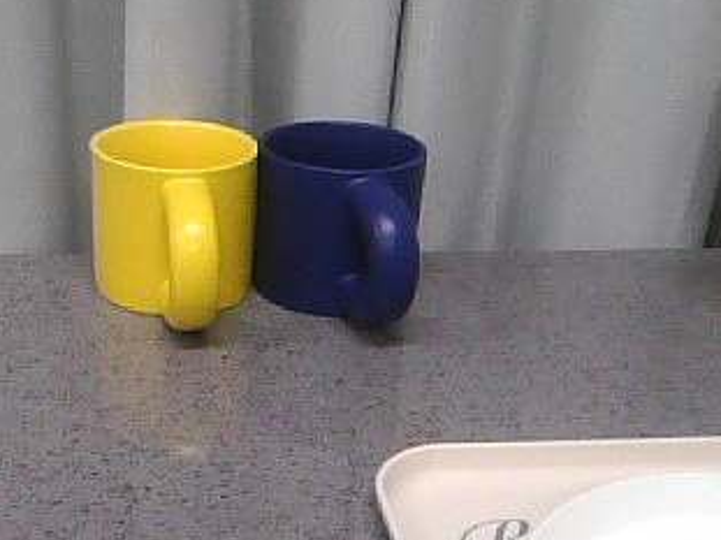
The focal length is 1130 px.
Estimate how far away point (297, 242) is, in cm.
59.0
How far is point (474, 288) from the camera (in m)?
0.643
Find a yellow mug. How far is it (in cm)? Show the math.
Position in the image: (170, 177)
Endpoints: (93, 224), (253, 224)
Size in pixels = 253 − 93 = 160 px
True size ≈ 8.4 cm
Depth = focal length × true size ÷ size in pixels = 1130 × 8.4 ÷ 160 = 59.3 cm
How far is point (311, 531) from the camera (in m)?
0.438
